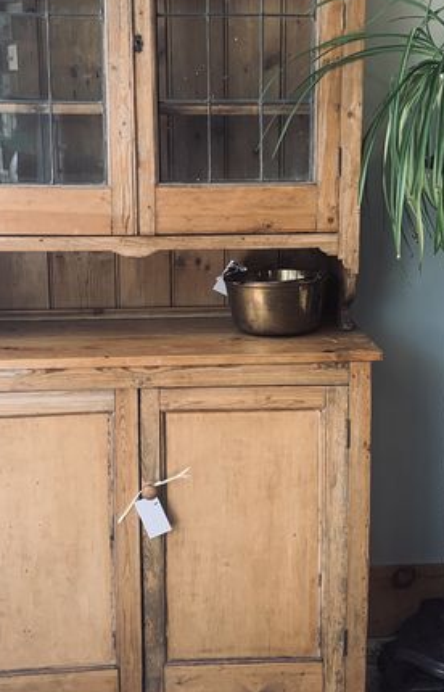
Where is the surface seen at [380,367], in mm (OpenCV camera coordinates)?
(401, 53, 2176)

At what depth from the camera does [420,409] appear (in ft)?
7.25

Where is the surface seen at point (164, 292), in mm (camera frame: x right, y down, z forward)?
(-136, -128, 1994)

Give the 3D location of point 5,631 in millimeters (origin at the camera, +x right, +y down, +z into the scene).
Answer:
(-441, 579, 1750)

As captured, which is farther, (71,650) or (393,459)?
(393,459)

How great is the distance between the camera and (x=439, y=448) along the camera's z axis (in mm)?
2238

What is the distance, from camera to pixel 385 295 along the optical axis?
213 centimetres

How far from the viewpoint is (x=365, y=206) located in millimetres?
2032

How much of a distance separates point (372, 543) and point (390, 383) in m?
0.42

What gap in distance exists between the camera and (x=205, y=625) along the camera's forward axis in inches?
70.6

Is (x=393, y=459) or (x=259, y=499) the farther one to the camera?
(x=393, y=459)

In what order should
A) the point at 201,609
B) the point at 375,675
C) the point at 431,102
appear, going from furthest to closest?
the point at 375,675 > the point at 201,609 > the point at 431,102

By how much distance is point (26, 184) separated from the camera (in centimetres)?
165

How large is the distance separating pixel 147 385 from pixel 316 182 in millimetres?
531

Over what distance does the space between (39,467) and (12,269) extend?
19.8 inches

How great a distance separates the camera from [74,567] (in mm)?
1745

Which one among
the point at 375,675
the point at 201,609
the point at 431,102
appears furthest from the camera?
the point at 375,675

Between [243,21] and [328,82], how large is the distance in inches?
8.3

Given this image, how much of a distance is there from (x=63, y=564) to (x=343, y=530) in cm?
57

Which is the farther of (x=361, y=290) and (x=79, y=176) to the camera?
(x=361, y=290)

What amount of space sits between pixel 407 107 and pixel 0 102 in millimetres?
783

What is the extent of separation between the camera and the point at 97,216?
65.3 inches

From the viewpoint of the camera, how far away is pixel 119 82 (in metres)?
1.61
